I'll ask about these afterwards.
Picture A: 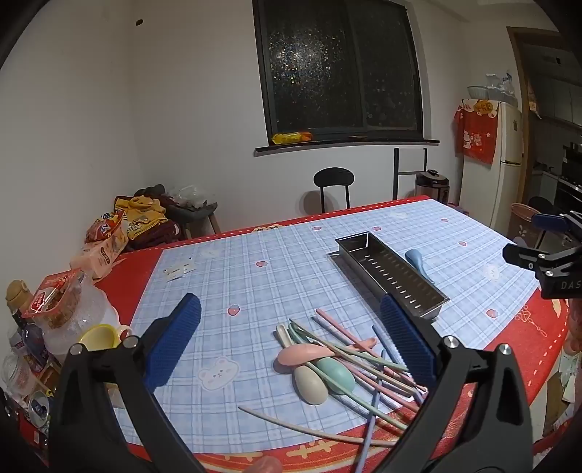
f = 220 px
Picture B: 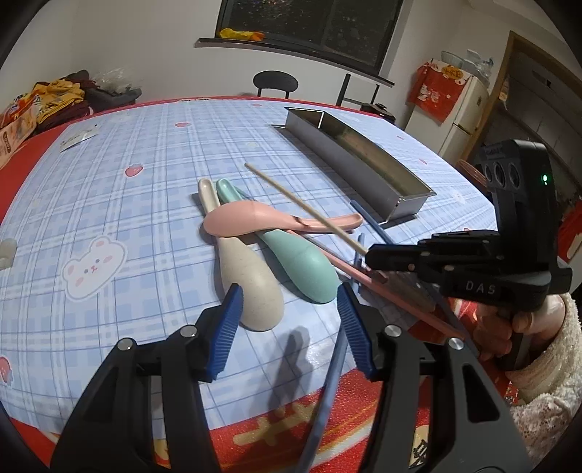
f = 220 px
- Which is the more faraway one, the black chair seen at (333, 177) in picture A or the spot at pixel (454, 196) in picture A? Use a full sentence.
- Out of the black chair seen at (333, 177) in picture A and the spot at pixel (454, 196) in picture A, the one further from the camera is the spot at pixel (454, 196) in picture A.
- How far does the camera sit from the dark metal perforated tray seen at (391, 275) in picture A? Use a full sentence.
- From where the picture was taken, the dark metal perforated tray seen at (391, 275) in picture A is about 44.5 centimeters away.
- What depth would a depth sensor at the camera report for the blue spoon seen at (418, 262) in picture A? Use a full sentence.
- The depth of the blue spoon seen at (418, 262) in picture A is 44.9 centimeters.
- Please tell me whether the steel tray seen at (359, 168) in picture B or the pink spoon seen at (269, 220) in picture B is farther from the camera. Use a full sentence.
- Comparing how far the steel tray seen at (359, 168) in picture B and the pink spoon seen at (269, 220) in picture B are from the camera, the farther is the steel tray.
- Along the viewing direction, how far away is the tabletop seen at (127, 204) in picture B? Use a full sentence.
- The depth of the tabletop seen at (127, 204) in picture B is 17.8 centimeters.
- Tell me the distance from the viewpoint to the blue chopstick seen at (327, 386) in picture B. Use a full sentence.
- Along the camera's viewing axis, the blue chopstick seen at (327, 386) in picture B is 11.3 centimeters out.
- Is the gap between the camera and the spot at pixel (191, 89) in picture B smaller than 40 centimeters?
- nope
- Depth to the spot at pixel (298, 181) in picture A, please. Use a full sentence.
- The distance between the lens and the spot at pixel (298, 181) in picture A is 145.8 centimeters.
